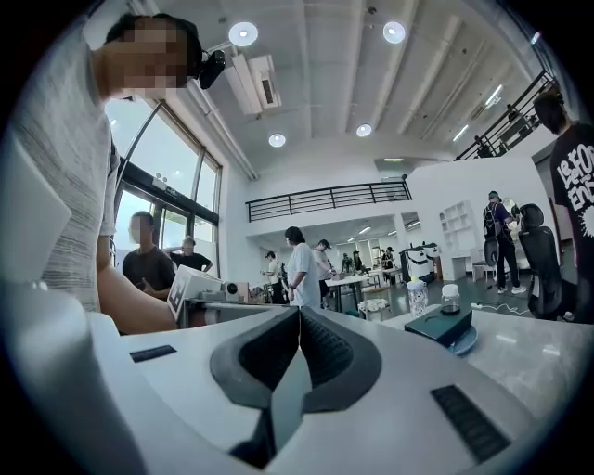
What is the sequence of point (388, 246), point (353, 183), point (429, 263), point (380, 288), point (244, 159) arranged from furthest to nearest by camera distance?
point (388, 246) → point (353, 183) → point (244, 159) → point (429, 263) → point (380, 288)

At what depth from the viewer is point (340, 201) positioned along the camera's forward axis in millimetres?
4509

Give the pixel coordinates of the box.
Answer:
(446,326)

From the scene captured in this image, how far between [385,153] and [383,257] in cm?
424.1

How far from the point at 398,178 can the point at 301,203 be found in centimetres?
416.6

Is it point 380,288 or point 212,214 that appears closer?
point 380,288

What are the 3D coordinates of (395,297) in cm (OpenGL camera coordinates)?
(250.4, -156.7, -305.5)

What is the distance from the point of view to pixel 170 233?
7.048 ft

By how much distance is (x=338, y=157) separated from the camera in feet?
15.501

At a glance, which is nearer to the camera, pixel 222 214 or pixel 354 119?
pixel 222 214

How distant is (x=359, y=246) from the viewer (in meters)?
6.034

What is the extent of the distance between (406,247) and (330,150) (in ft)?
14.493

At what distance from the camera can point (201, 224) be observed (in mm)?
3069

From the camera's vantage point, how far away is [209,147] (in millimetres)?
3003

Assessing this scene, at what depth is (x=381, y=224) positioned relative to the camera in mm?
5159

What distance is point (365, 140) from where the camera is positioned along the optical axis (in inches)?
184.46

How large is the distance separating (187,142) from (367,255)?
7.471m

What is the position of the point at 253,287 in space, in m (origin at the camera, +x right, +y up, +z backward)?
(-1.502, -1.648, -4.343)
